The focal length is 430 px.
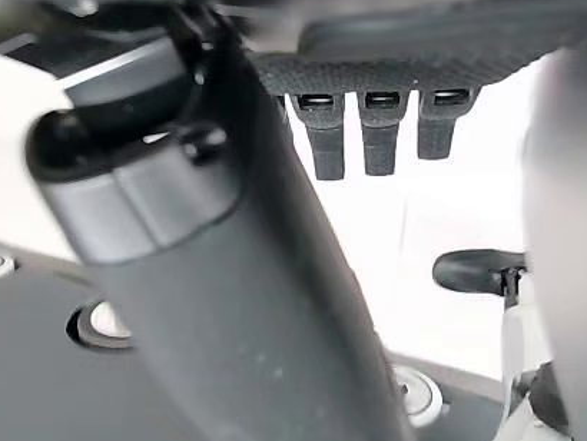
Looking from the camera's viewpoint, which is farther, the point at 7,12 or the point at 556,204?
the point at 556,204

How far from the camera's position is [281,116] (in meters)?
0.069

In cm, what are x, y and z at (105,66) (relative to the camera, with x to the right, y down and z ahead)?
(-2.3, -1.9, 5.5)

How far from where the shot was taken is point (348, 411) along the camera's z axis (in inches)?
3.01

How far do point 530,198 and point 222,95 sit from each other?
74 mm

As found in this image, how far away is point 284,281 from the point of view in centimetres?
6.5

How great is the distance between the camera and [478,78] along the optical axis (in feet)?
0.257

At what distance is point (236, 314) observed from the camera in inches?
2.48

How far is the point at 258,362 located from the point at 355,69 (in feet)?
0.182

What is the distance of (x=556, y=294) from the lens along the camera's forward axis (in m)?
0.093

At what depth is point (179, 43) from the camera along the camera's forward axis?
0.055 m

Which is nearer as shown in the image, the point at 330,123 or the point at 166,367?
the point at 166,367

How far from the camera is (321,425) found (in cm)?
7.5

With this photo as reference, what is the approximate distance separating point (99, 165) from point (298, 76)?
0.044m

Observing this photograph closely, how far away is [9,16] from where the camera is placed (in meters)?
0.052

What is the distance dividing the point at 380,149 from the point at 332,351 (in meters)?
0.137

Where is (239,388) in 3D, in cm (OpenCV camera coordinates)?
(-0.8, 2.7, 6.9)

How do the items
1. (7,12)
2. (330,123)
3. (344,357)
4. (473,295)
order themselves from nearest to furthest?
(7,12), (344,357), (330,123), (473,295)

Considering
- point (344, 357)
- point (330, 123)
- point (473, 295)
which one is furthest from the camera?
point (473, 295)

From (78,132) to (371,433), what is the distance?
7.1 centimetres

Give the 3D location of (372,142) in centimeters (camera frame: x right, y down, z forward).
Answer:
(3.5, -3.5, 18.8)

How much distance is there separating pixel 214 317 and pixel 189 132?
0.026 metres
